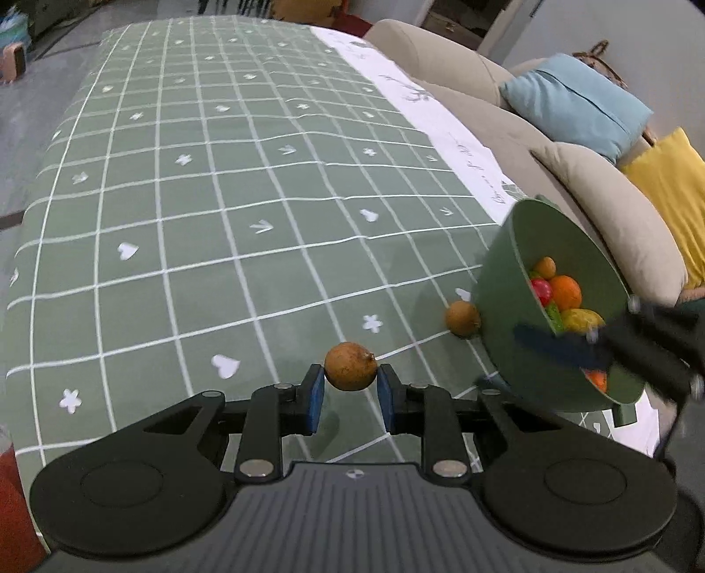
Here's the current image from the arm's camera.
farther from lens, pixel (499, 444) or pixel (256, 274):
pixel (256, 274)
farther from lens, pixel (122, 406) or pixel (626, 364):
pixel (122, 406)
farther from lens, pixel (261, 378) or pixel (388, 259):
pixel (388, 259)
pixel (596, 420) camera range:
26.0 centimeters
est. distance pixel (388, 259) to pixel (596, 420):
28.0 centimeters
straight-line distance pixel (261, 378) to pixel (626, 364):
19.6 centimeters
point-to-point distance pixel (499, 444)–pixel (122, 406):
17.6 centimeters
